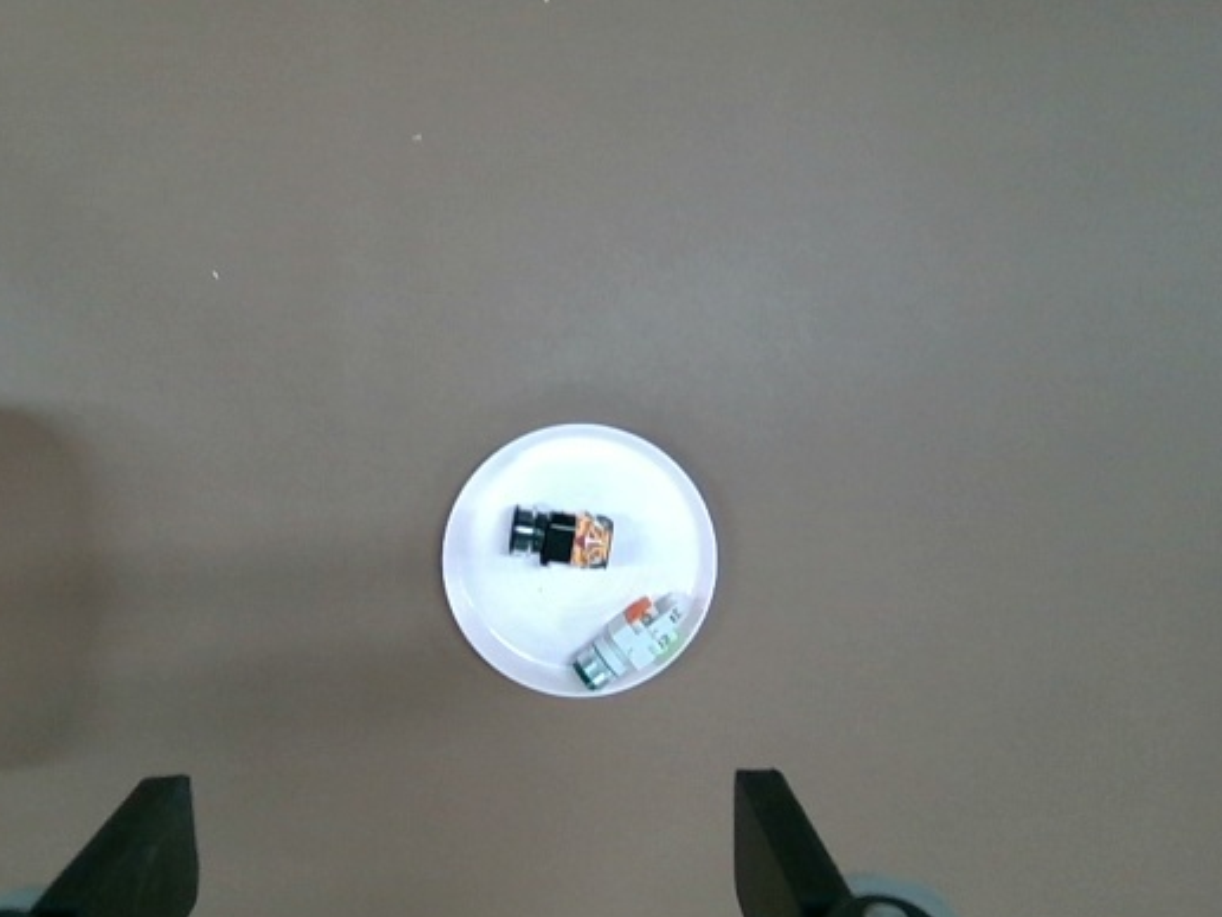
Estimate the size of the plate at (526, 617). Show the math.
True size: about 18.5 cm
Edge pixels: (444, 561), (716, 561)
Apparent size = 716 - 444 = 272 px
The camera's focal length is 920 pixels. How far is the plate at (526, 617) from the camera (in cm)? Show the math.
Distance from the camera = focal length * true size / apparent size = 920 * 18.5 / 272 = 62.6 cm
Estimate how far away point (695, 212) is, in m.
0.622
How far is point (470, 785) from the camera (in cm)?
64.3
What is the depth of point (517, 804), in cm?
64.3
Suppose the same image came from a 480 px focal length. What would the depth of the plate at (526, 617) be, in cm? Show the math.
Distance from the camera = focal length * true size / apparent size = 480 * 18.5 / 272 = 32.6 cm
